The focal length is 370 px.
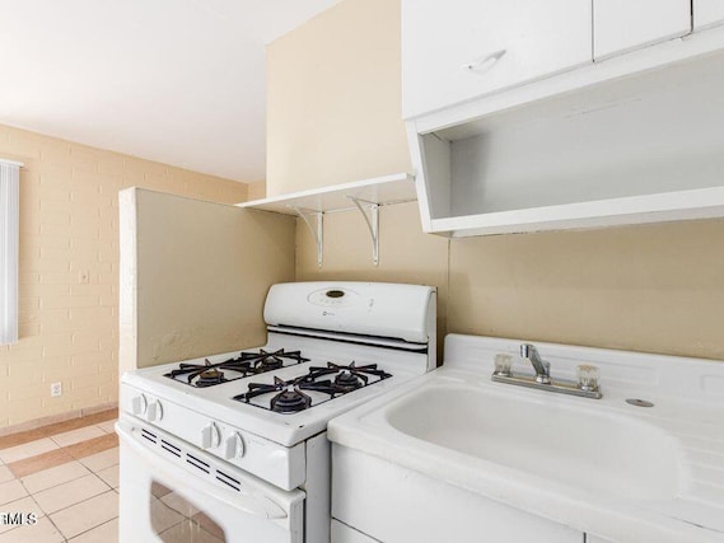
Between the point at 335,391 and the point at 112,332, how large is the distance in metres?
3.34

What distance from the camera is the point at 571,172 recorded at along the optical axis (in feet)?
3.56

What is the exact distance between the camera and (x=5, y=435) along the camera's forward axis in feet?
9.38

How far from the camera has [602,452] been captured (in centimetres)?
90

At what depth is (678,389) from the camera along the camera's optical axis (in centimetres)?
95

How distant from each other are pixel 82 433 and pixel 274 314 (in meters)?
2.54

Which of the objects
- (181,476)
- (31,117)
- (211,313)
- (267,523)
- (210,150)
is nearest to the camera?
(267,523)

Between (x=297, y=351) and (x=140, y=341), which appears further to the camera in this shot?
(x=297, y=351)

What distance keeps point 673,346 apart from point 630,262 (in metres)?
0.24

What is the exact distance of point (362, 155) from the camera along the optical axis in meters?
1.57

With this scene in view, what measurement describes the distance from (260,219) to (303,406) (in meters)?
1.06

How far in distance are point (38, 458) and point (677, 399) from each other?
3.56 m

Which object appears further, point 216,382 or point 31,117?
point 31,117

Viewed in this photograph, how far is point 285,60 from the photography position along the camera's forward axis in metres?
1.86

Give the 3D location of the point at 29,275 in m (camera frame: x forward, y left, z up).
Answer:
(2.99, 2.72, -0.03)

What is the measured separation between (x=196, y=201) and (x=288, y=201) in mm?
372

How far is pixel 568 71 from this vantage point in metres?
0.83

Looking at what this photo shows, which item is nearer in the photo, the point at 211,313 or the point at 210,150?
the point at 211,313

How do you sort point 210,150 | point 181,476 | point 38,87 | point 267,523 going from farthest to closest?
point 210,150 > point 38,87 > point 181,476 > point 267,523

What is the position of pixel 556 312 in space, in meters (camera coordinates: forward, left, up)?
(1.17, -0.61, -0.13)

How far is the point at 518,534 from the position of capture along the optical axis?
0.63 m

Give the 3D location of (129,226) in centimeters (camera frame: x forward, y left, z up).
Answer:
(134, 85, 16)

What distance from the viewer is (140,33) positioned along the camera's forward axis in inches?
71.4
